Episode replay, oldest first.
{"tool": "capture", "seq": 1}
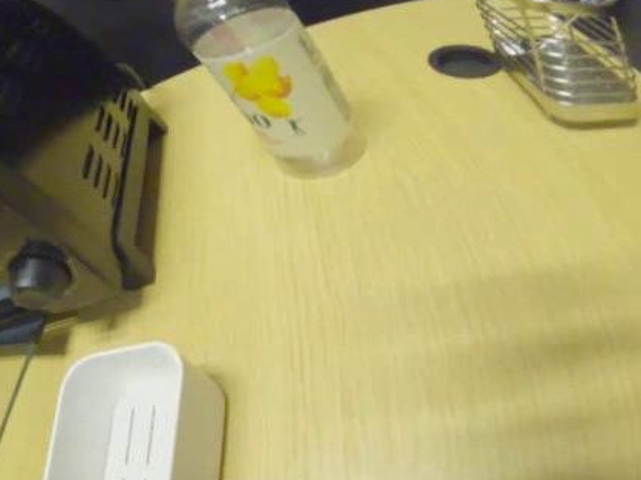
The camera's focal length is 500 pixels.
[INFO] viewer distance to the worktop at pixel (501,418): 18 cm
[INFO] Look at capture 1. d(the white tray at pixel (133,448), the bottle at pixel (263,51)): 23 cm
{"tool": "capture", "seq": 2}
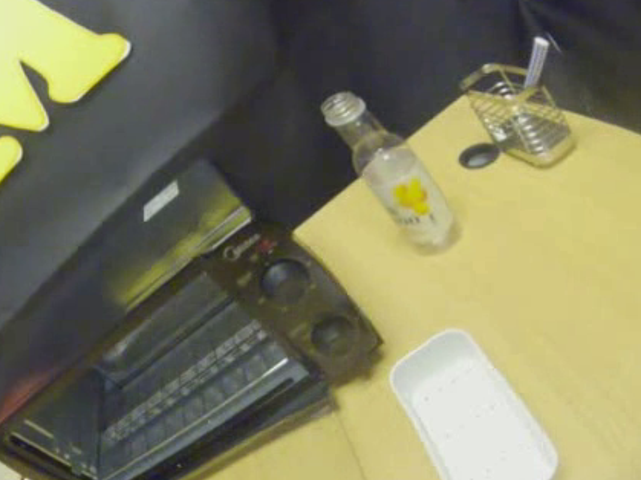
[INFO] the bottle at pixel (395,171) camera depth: 47 cm
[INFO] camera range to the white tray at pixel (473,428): 32 cm
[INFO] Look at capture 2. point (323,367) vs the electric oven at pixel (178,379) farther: the electric oven at pixel (178,379)
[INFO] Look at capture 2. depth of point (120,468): 43 cm
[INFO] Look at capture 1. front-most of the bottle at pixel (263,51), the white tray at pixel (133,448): the white tray
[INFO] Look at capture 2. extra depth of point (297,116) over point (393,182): 27 cm
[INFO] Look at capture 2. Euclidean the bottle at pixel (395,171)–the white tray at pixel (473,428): 27 cm
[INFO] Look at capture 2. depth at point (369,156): 48 cm
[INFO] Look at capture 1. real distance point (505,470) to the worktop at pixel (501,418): 2 cm
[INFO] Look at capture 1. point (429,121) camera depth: 32 cm
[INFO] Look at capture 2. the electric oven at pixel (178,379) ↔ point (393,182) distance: 34 cm
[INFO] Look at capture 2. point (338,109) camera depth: 46 cm
